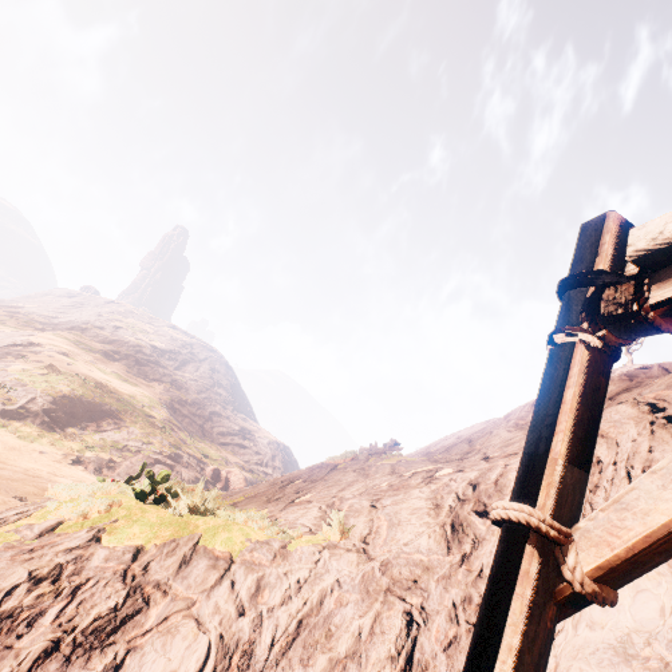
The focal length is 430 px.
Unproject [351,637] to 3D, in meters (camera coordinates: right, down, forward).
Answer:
(0.14, 2.76, 3.80)

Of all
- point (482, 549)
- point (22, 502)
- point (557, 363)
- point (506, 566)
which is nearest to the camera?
point (506, 566)

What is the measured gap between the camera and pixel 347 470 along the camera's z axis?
9823mm

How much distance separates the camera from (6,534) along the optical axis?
4.13m

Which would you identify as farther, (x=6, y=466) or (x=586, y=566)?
(x=6, y=466)

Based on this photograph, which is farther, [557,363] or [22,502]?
[22,502]

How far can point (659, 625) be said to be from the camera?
2670 mm

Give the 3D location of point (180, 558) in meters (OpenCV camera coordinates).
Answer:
(-1.48, 2.14, 4.05)

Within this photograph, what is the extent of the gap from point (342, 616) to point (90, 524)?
2.70m

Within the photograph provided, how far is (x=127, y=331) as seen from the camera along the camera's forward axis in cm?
6788

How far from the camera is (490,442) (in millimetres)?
9355

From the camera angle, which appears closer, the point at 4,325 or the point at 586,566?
the point at 586,566

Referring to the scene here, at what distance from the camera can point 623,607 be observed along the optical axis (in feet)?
9.48

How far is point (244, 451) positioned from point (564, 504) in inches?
2417

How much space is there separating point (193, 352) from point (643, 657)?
262 ft

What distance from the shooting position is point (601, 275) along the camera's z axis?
6.71ft

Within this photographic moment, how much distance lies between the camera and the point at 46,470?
76.3 feet

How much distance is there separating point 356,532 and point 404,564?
802 millimetres

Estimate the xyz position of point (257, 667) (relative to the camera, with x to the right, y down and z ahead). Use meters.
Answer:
(-0.63, 2.70, 3.40)

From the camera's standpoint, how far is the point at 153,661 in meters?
3.22

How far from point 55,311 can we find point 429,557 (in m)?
82.0

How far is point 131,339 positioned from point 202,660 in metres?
68.8

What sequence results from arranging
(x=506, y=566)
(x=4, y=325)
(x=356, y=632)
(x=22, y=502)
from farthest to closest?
1. (x=4, y=325)
2. (x=22, y=502)
3. (x=356, y=632)
4. (x=506, y=566)
